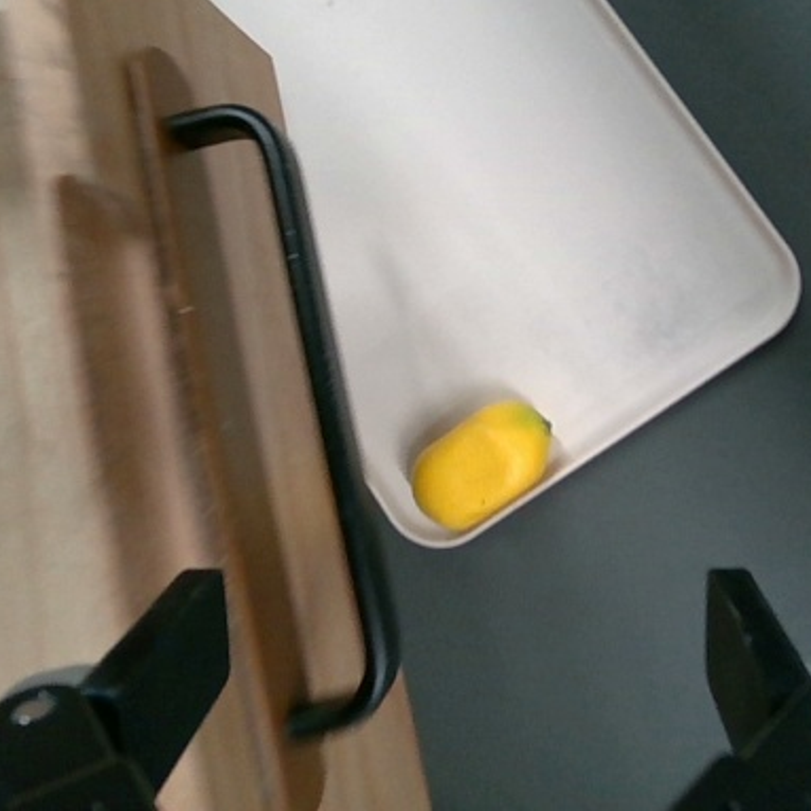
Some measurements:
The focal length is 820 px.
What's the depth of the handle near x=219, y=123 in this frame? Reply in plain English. It's roughly 0.207 meters from the lens.
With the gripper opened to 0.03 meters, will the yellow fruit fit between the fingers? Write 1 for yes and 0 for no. 0
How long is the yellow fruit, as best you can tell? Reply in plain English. Somewhere around 0.082 meters.
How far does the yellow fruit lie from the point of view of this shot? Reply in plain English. Roughly 0.430 meters.
